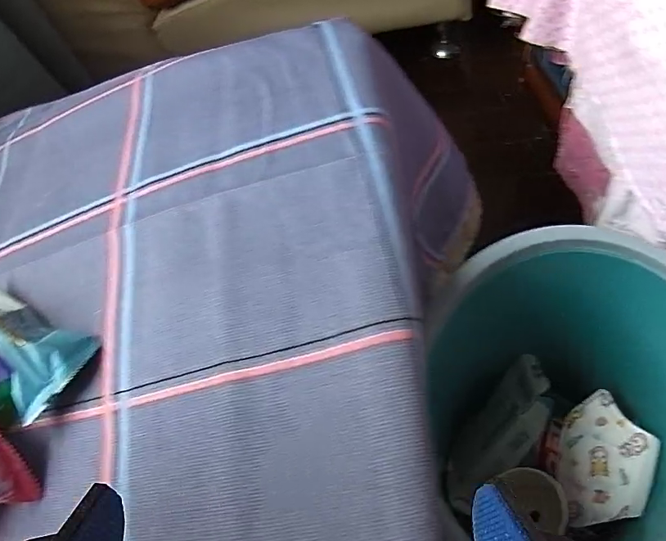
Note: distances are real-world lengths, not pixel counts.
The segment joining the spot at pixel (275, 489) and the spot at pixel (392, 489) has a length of 0.052 metres.
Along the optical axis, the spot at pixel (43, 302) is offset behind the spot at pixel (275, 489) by 0.097 metres.
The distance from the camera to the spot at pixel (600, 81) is 0.394 metres.
